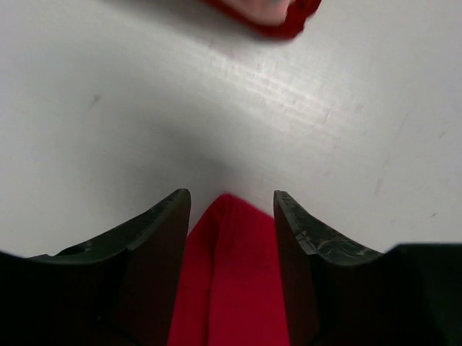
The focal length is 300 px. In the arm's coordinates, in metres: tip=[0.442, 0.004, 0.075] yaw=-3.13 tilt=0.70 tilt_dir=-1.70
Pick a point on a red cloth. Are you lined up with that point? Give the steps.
Red cloth: pixel (229, 303)
Where the gripper would land if lowered vertically: (223, 170)
Offset right in the image ≈ 0.003 m
Offset up in the image ≈ -0.104 m
Image right, in the arm's axes = (cos(yaw), sin(yaw)) = (cos(-3.13), sin(-3.13)) = (-1.000, -0.012)
Image up, in the arm's axes = (-sin(yaw), cos(yaw)) = (0.012, -1.000)
Move = offset right × image right + offset up × image up = 0.003 × (-1.000, -0.012) + (-0.104) × (0.012, -1.000) = (-0.004, 0.104) m
Target = tip + move = (0.442, 0.004) + (-0.004, 0.104) = (0.438, 0.108) m
Length of the move = √((-0.004)² + 0.104²) = 0.104 m
Lined up (within 0.02 m)? 0.104 ≥ 0.02, so no
